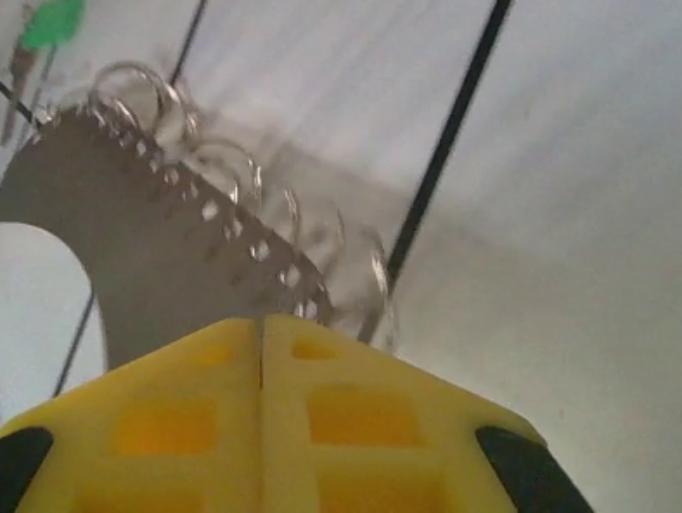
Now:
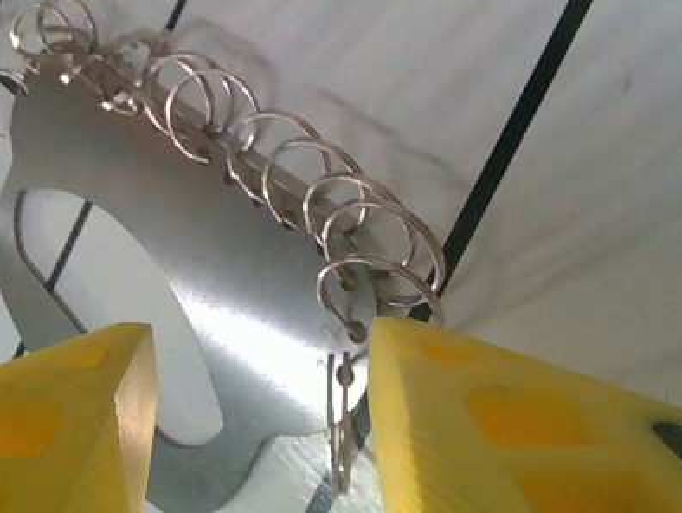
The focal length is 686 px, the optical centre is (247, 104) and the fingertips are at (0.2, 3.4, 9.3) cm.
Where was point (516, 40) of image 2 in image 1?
[438, 79]
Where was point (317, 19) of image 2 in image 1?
[282, 71]
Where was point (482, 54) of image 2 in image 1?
[411, 93]
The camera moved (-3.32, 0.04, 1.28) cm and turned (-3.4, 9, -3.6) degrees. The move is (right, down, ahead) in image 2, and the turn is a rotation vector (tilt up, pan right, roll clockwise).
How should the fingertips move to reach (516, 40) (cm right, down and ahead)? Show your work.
In image 1: (438, 79)
Lens distortion: small
With the camera's turn undone = (438, 79) rotated by (3.4, -9, 3.6) degrees = (329, 48)
Parallax in x = 329 - 516 = -187 px
Pixels from centre = 329 - 247 = 82 px
Depth = (focal length * move right - pixels from centre * move ahead) / parallax = (686 * (-3.32) - 82 * 1.28) / (-187) = (-2277.52 - 104.96) / (-187) = -2382.48 / (-187) = 12.7 cm
Right of the camera = (x - centre x) * depth / focal length = (516 - 247) * 12.7 / 686 = 5.0 cm
Down from the camera = (y - centre y) * depth / focal length = (40 - 104) * 12.7 / 686 = -1.2 cm
Offset = (right, down, depth) - fingertips = (5.0, -1.2, 12.7) - (0.2, 3.4, 9.3) = (4.8, -4.6, 3.4) cm
Between the fingers? no
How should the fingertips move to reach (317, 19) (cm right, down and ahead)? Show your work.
In image 1: (282, 71)
Lens distortion: small
With the camera's turn undone = (282, 71) rotated by (3.4, -9, 3.6) degrees = (177, 29)
Parallax in x = 177 - 317 = -140 px
Pixels from centre = 177 - 247 = -70 px
Depth = (focal length * move right - pixels from centre * move ahead) / parallax = (686 * (-3.32) - (-70) * 1.28) / (-140) = (-2277.52 - (-89.6)) / (-140) = -2187.92 / (-140) = 15.6 cm
Right of the camera = (x - centre x) * depth / focal length = (317 - 247) * 15.6 / 686 = 1.6 cm
Down from the camera = (y - centre y) * depth / focal length = (19 - 104) * 15.6 / 686 = -1.9 cm
Offset = (right, down, depth) - fingertips = (1.6, -1.9, 15.6) - (0.2, 3.4, 9.3) = (1.4, -5.3, 6.3) cm
Between the fingers? no
